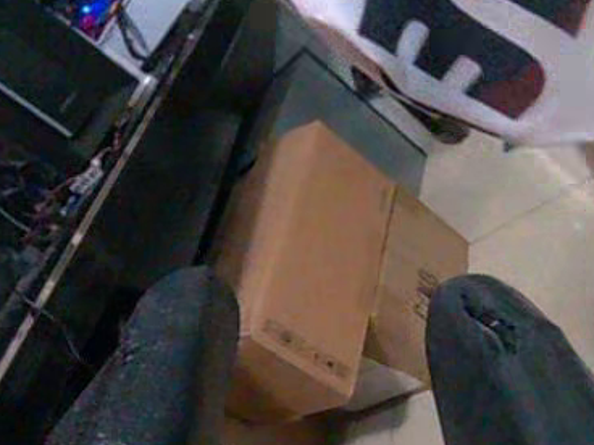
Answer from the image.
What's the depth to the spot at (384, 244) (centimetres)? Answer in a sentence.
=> The spot at (384, 244) sits 116.4 centimetres from the camera.
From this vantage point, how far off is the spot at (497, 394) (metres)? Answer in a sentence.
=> The spot at (497, 394) is at a depth of 0.072 metres.
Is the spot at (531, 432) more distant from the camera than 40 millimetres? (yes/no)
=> yes
